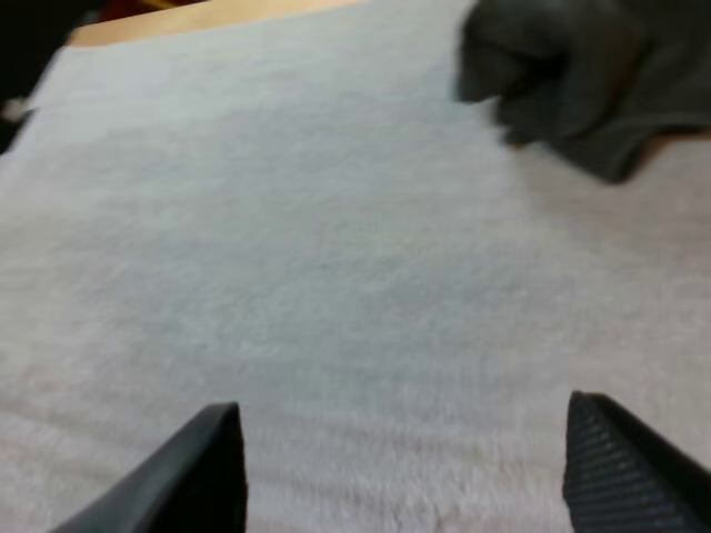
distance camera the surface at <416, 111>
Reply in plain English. The surface at <416, 111> sits 59.7cm from the camera.
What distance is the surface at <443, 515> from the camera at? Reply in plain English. The surface at <443, 515> sits 39.5cm from the camera.
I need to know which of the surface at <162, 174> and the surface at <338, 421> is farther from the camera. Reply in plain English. Between the surface at <162, 174> and the surface at <338, 421>, the more distant from the lens is the surface at <162, 174>.
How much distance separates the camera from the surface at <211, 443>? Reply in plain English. The surface at <211, 443> has a depth from the camera of 9.7cm.
